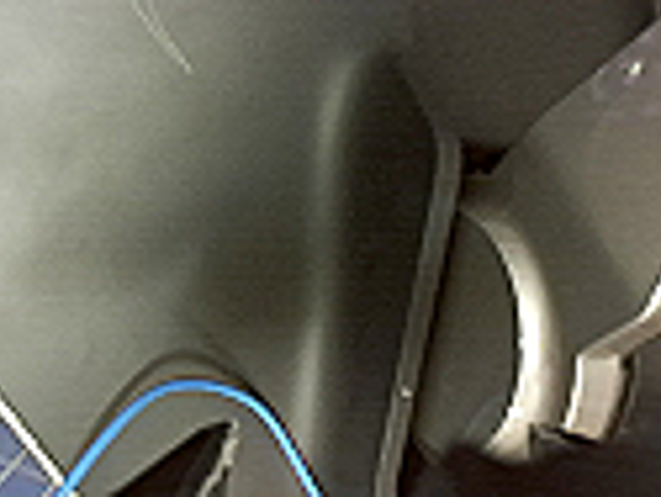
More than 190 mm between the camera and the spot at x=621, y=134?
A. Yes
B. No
B
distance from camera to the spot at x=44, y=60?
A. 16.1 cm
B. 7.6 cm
A
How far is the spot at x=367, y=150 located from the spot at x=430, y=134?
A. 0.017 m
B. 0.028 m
B
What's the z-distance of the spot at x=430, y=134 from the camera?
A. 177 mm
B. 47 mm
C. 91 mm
A
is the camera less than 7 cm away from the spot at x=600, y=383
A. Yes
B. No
B
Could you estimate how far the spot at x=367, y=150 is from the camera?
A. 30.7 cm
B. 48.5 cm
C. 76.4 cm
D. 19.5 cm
D
